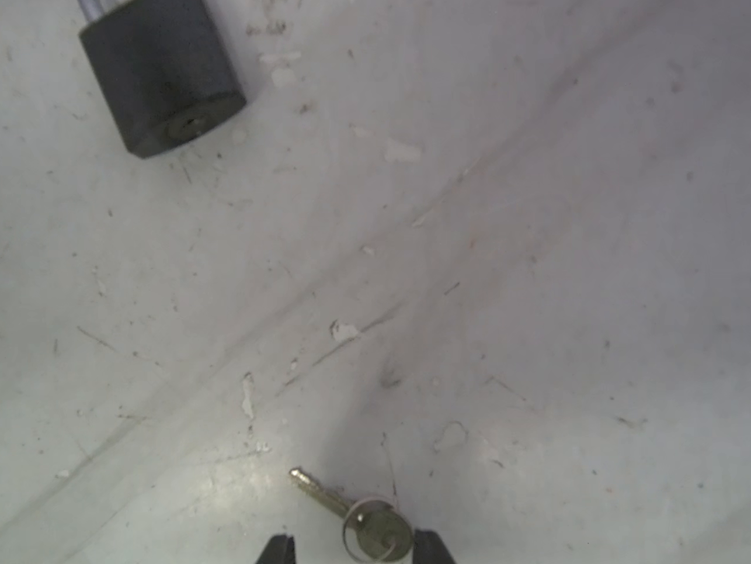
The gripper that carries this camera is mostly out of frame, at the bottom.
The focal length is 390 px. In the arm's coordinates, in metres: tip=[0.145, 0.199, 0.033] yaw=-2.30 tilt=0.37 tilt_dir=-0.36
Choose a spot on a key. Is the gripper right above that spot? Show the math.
Key: at (344, 508)
Where the gripper would land: (356, 504)
Error right in the image ≈ -0.003 m
Error up in the image ≈ -0.001 m
Image right, in the arm's axes = (cos(yaw), sin(yaw)) = (cos(-2.30), sin(-2.30)) = (-0.666, -0.746)
Image up, in the arm's axes = (-sin(yaw), cos(yaw)) = (0.746, -0.666)
Move = error right × image right + error up × image up = -0.003 × (-0.666, -0.746) + (-0.001) × (0.746, -0.666) = (0.001, 0.003) m
Goal = tip + move = (0.145, 0.199) + (0.001, 0.003) = (0.146, 0.202) m
Distance to move = √(0.001² + 0.003²) = 0.003 m
Lined up (within 0.02 m)? 0.003 < 0.02, so yes
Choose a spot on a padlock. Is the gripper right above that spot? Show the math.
Padlock: at (160, 72)
Where the gripper would land: (356, 504)
Error right in the image ≈ -0.045 m
Error up in the image ≈ 0.106 m
Image right, in the arm's axes = (cos(yaw), sin(yaw)) = (cos(-2.30), sin(-2.30)) = (-0.666, -0.746)
Image up, in the arm's axes = (-sin(yaw), cos(yaw)) = (0.746, -0.666)
Move = error right × image right + error up × image up = -0.045 × (-0.666, -0.746) + 0.106 × (0.746, -0.666) = (0.109, -0.037) m
Goal = tip + move = (0.145, 0.199) + (0.109, -0.037) = (0.254, 0.162) m
Distance to move = √(0.109² + (-0.037)²) = 0.115 m
Lined up (within 0.02 m)? 0.115 ≥ 0.02, so no
